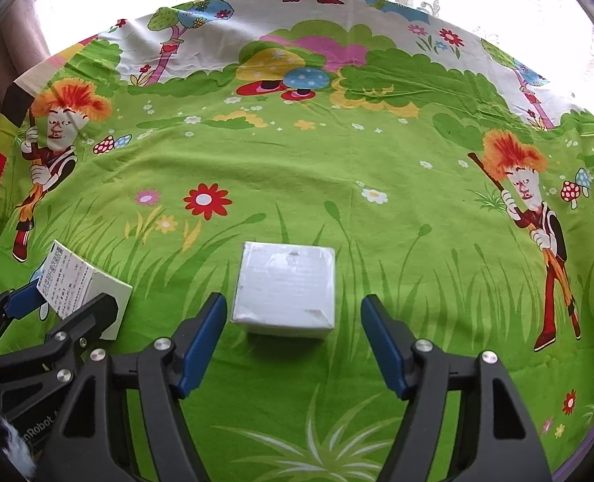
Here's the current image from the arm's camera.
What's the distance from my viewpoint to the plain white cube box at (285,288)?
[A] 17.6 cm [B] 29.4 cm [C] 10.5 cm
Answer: C
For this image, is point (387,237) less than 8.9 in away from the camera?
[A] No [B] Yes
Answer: B
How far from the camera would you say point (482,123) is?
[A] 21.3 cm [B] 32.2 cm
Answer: A
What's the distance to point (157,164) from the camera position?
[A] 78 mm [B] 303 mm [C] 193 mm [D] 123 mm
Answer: C
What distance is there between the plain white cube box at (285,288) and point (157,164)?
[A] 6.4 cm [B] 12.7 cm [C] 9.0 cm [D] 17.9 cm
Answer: D
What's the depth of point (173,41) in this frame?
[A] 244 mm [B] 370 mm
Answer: A
